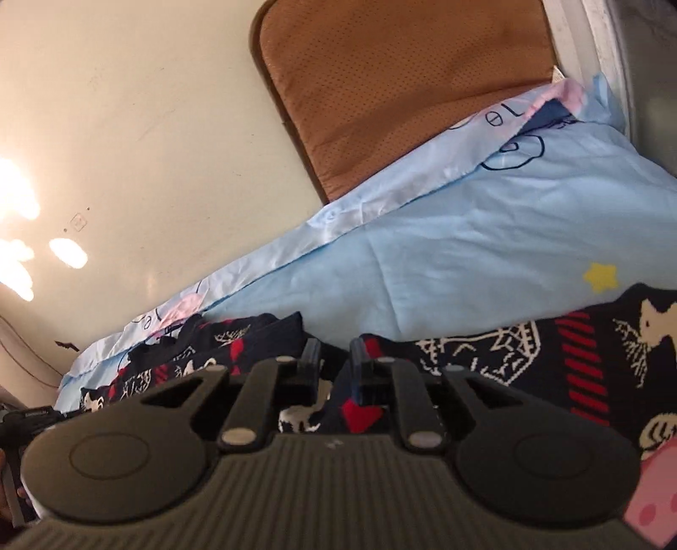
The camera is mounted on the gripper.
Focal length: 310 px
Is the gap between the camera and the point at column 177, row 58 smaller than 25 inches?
Yes.
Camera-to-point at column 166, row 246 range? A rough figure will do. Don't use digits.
Seventeen inches.
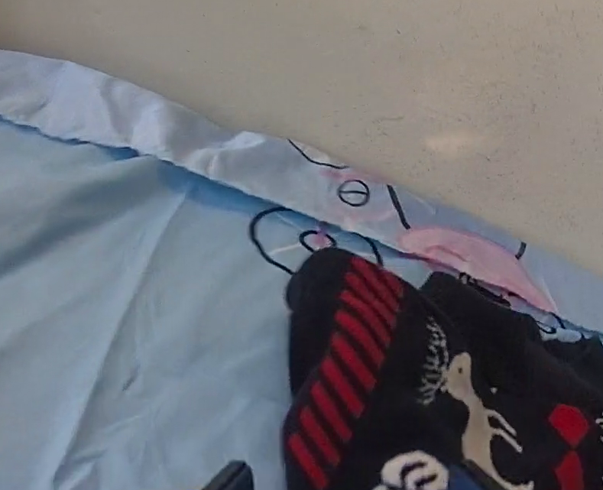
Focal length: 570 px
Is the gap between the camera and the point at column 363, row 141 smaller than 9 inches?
No.
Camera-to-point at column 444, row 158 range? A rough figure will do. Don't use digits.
Sixteen inches.
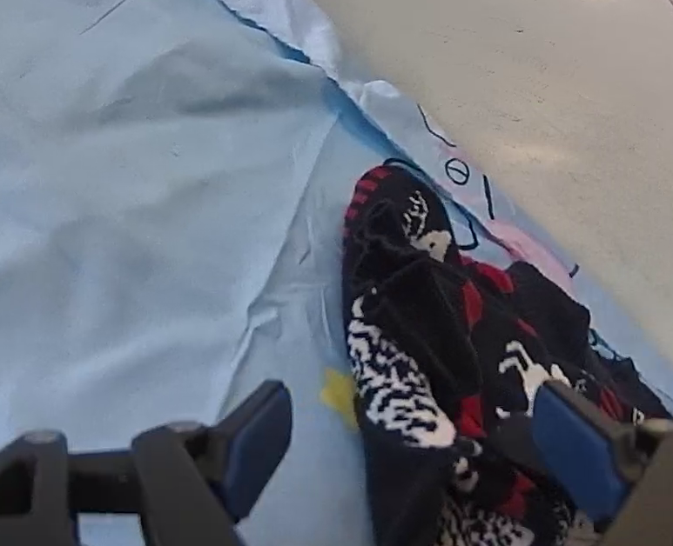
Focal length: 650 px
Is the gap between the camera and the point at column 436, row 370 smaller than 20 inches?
Yes.
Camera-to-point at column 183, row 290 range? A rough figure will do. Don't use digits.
Eight inches.
